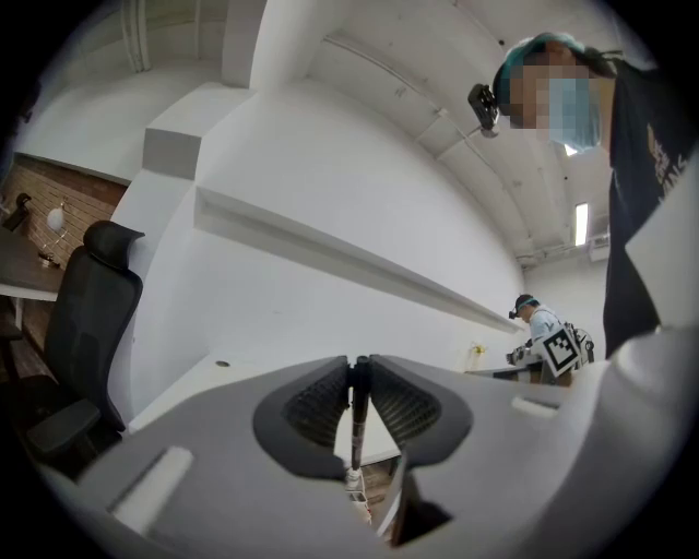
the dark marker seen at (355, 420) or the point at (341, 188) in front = the dark marker seen at (355, 420)
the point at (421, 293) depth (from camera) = 123.5 cm
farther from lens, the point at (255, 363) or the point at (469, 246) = the point at (469, 246)
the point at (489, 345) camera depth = 167.8 cm
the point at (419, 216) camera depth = 115.7 cm
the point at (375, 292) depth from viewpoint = 105.6 cm
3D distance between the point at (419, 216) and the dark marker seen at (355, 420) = 130.7 cm
